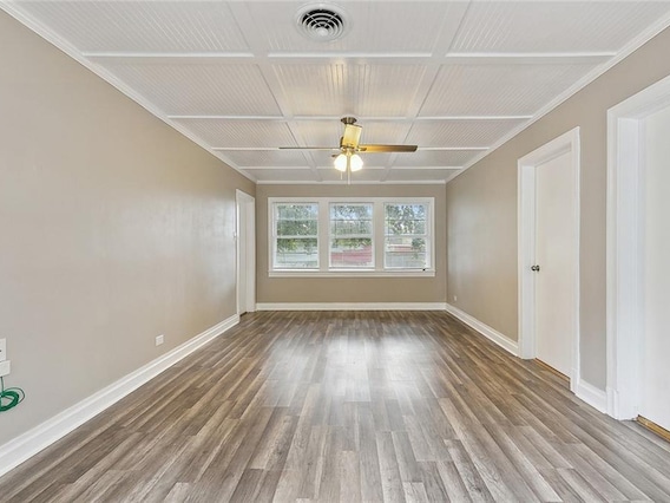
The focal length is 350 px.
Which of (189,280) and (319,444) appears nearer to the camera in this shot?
(319,444)

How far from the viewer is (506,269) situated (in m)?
4.36

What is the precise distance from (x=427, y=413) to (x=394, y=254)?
4759 mm

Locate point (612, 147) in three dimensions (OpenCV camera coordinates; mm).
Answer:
(2013, -755, 2499)

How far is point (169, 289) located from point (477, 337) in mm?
3993

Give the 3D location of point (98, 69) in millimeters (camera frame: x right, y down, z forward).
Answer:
(-1788, -1380, 2725)

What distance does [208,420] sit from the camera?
257 cm

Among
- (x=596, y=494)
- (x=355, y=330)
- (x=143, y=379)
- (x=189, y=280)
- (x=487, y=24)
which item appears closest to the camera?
(x=596, y=494)

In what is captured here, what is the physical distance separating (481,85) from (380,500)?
3.04 m

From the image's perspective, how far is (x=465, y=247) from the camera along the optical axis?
19.5ft

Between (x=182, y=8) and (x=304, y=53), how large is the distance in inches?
31.4

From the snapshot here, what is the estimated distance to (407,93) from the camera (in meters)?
3.08

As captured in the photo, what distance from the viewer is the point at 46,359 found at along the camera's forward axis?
7.49ft

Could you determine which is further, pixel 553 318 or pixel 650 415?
pixel 553 318

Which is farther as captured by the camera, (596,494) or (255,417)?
(255,417)

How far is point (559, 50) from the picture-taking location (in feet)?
7.91

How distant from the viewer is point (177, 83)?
2967 millimetres

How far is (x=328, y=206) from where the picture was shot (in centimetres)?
719

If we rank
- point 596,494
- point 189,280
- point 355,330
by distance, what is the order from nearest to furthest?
point 596,494
point 189,280
point 355,330

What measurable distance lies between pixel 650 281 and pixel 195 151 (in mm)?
4639

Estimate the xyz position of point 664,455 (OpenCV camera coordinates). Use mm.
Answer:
(1951, 1203, 2032)

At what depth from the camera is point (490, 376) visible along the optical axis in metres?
3.40

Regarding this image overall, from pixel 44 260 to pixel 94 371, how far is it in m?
0.95
